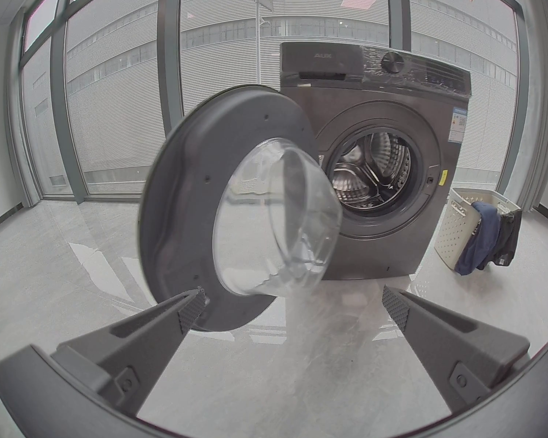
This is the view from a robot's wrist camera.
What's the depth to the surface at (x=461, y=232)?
Around 626 mm
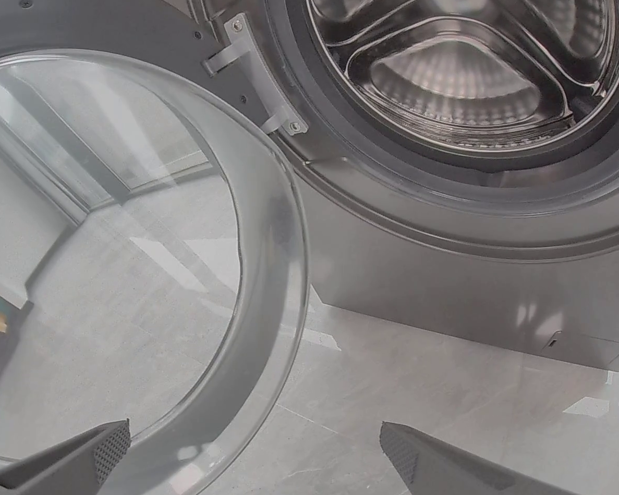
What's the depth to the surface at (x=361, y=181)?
Around 307 mm
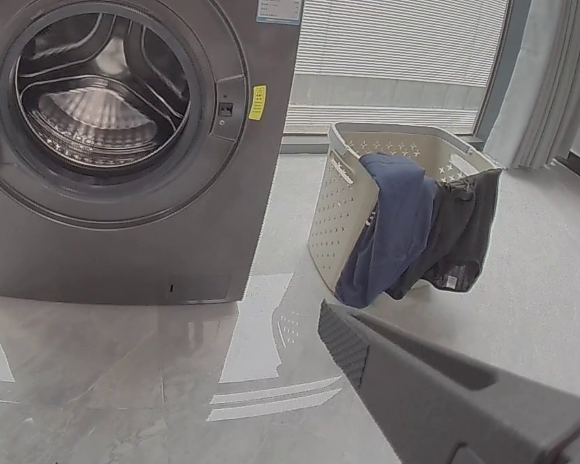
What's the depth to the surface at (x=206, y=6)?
Around 401 mm
